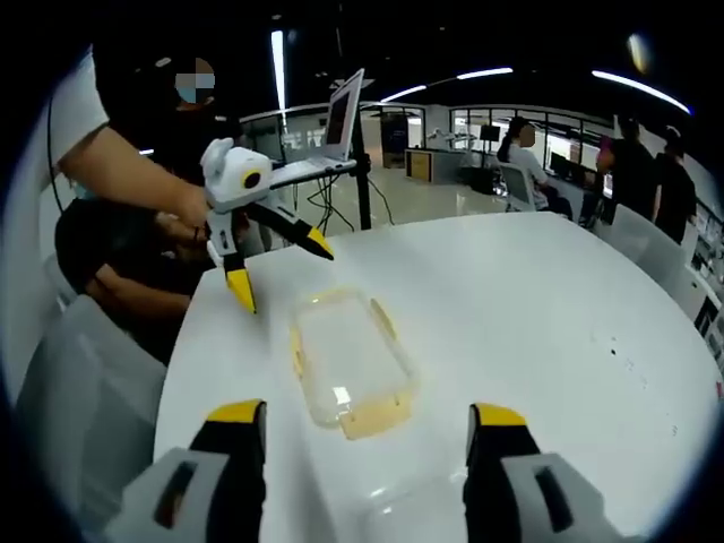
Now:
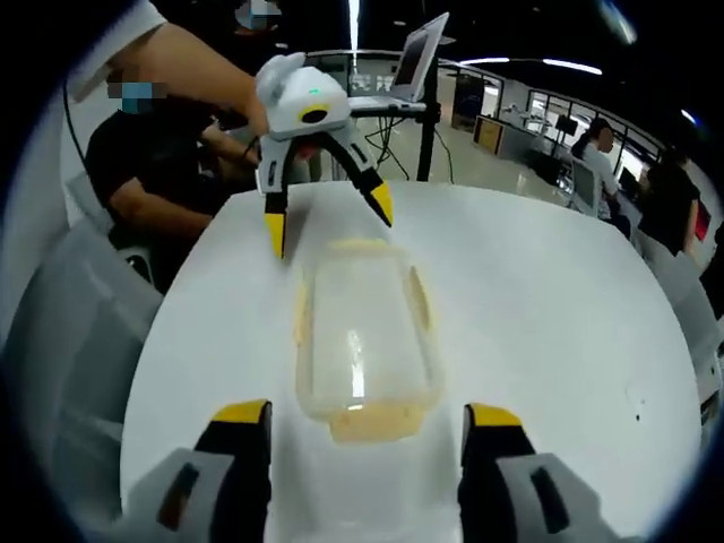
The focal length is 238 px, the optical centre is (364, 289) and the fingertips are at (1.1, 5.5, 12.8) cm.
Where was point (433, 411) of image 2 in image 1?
[419, 396]
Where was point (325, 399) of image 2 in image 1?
[331, 409]
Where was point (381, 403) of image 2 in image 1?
[374, 397]
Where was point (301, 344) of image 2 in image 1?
[302, 374]
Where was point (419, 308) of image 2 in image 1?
[385, 326]
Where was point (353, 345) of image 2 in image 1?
[341, 367]
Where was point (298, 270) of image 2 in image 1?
[281, 326]
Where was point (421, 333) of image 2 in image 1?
[391, 343]
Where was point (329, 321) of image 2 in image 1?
[318, 355]
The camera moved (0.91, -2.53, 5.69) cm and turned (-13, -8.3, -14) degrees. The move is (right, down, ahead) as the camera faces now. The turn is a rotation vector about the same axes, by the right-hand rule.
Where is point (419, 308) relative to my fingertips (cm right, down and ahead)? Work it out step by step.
Same point in image 1: (385, 326)
Lens distortion: small
With the camera's turn undone = (385, 326) rotated by (13, 8.3, 14) degrees = (417, 281)
Disparity in y = 281 − 308 = -27 px
Pixels from centre = 281 − 289 = -8 px
Depth = (focal length × move down − pixels from centre × move ahead) / disparity = (238 × (-2.53) − (-8) × 5.69) / (-27) = (-602.14 − (-45.52)) / (-27) = -556.62 / (-27) = 20.6 cm
Right of the camera = (x − centre x) × depth / focal length = (419 − 364) × 20.6 / 238 = 4.8 cm
Down from the camera = (y − centre y) × depth / focal length = (308 − 289) × 20.6 / 238 = 1.6 cm
Offset = (right, down, depth) − fingertips = (4.8, 1.6, 20.6) − (1.1, 5.5, 12.8) = (3.7, -3.9, 7.8) cm
Would closing now pinch that exact spot? no
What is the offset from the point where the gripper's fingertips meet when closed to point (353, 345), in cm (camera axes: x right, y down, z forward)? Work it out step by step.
Same point in image 1: (341, 367)
Lens distortion: small
With the camera's turn undone = (341, 367) rotated by (13, 8.3, 14) degrees = (365, 307)
Disparity in y = 307 − 345 = -38 px
Pixels from centre = 307 − 289 = 18 px
Depth = (focal length × move down − pixels from centre × move ahead) / disparity = (238 × (-2.53) − 18 × 5.69) / (-38) = (-602.14 − 102.42) / (-38) = -704.56 / (-38) = 18.5 cm
Right of the camera = (x − centre x) × depth / focal length = (353 − 364) × 18.5 / 238 = -0.9 cm
Down from the camera = (y − centre y) × depth / focal length = (345 − 289) × 18.5 / 238 = 4.4 cm
Offset = (right, down, depth) − fingertips = (-0.9, 4.4, 18.5) − (1.1, 5.5, 12.8) = (-2.0, -1.1, 5.7) cm
Would closing now pinch that exact spot? no
